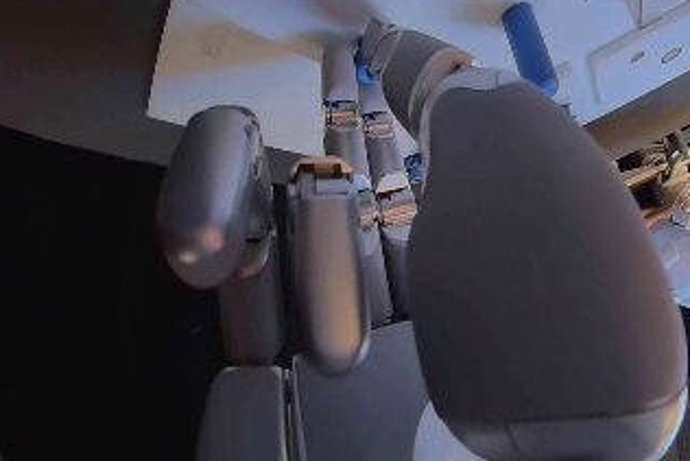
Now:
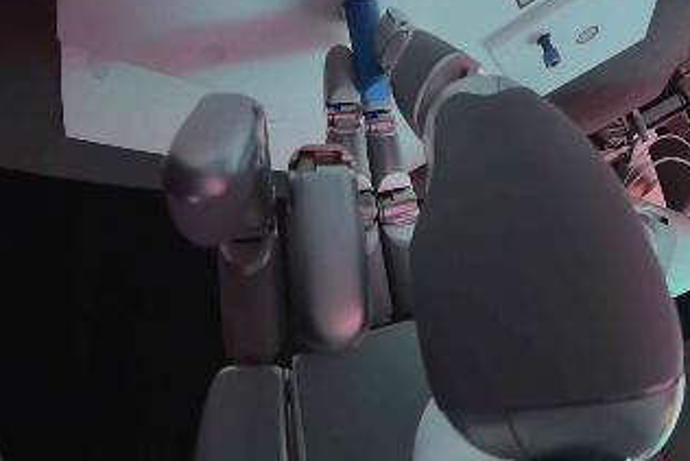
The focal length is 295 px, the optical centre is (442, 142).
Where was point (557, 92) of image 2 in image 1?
[627, 107]
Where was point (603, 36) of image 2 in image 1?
[682, 56]
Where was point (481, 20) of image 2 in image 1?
[593, 37]
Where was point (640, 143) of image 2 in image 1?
[680, 160]
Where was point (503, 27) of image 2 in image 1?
[606, 43]
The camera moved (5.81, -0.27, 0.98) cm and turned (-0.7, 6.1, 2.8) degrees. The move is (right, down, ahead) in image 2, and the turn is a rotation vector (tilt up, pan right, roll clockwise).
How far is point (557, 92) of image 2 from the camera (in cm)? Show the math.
In image 1: (627, 107)
Lens distortion: too large to triangulate
Depth ~ 35.0 cm
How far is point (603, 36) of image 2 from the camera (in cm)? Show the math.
In image 1: (682, 56)
Lens distortion: too large to triangulate
Depth ~ 25.3 cm
